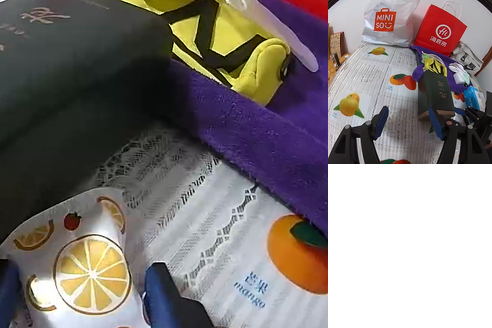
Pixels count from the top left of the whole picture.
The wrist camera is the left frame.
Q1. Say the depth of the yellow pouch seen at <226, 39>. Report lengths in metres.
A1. 0.203 metres from the camera.

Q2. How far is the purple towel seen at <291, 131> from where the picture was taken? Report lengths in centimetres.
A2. About 14.3 centimetres.

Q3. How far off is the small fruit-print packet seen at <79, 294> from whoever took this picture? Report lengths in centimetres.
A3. I'd say 10.4 centimetres.

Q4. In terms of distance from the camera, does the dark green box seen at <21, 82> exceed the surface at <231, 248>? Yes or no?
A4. no

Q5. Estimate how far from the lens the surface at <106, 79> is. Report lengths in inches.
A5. Approximately 4.4 inches.

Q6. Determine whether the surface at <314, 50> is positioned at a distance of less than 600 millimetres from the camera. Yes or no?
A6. yes

